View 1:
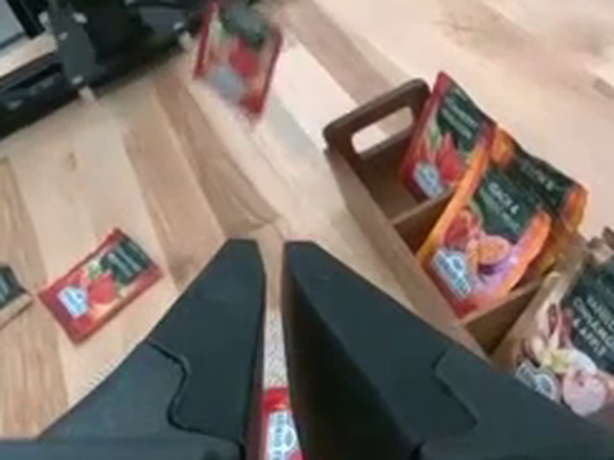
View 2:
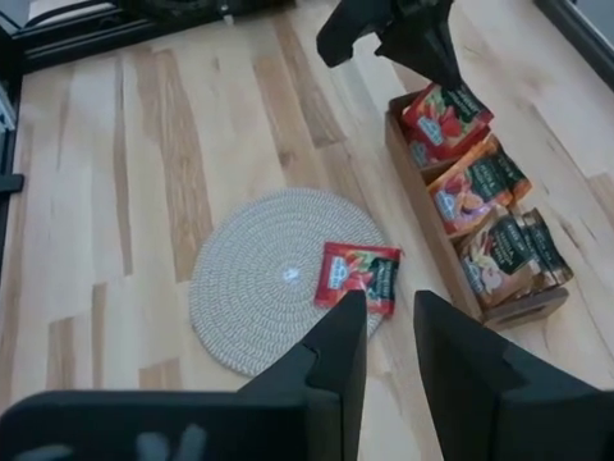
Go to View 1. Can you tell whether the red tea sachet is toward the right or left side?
left
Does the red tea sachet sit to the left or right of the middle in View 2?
right
